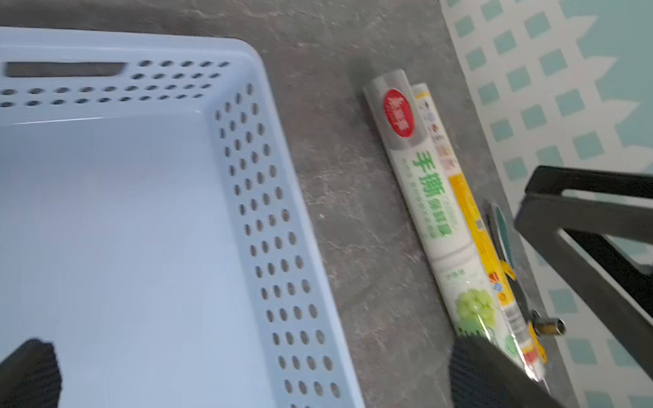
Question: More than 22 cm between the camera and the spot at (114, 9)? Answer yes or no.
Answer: Yes.

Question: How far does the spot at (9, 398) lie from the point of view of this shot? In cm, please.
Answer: 7.6 cm.

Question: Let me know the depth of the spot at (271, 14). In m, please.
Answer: 0.425 m.

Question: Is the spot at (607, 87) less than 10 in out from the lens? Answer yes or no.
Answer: No.

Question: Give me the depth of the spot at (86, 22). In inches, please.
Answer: 11.2 in.

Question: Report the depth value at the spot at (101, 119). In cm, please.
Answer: 27.4 cm.

